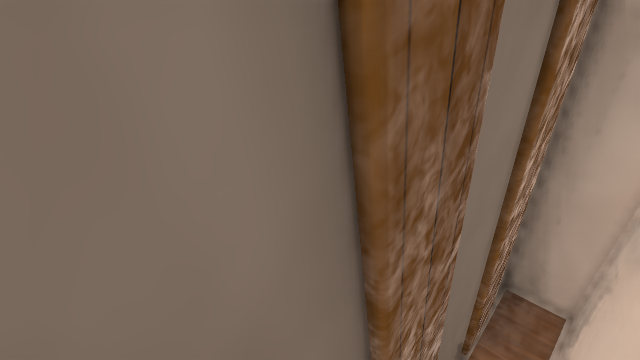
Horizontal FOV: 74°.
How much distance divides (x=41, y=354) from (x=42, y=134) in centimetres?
7.7

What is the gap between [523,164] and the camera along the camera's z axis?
2.430 ft

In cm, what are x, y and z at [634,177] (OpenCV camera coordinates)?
(76.2, -0.6, 102.6)

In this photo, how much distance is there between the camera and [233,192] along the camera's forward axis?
0.611 feet

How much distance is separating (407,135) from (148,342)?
0.181 metres

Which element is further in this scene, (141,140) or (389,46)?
(389,46)

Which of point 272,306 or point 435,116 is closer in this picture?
point 272,306

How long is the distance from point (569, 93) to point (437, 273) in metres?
0.727

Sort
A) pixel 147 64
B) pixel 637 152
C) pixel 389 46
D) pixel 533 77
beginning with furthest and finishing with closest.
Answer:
pixel 637 152 → pixel 533 77 → pixel 389 46 → pixel 147 64

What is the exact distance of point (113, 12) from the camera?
118mm

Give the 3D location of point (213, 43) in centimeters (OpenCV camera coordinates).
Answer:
(-3.7, -4.8, 14.8)

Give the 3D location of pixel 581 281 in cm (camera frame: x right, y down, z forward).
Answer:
(83.2, 32.3, 134.8)

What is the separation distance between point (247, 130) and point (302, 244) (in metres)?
0.098

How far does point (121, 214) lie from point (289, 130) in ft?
0.279

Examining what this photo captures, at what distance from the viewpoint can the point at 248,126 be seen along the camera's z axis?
0.178 m

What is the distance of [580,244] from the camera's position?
125.8 cm

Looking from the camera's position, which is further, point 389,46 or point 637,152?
point 637,152

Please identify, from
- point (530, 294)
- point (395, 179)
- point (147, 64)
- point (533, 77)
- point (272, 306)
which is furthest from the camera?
point (530, 294)

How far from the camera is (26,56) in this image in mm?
105

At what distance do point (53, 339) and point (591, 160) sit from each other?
1212 millimetres

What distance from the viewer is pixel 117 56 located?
4.85 inches

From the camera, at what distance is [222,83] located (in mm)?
158

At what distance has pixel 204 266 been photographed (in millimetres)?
190
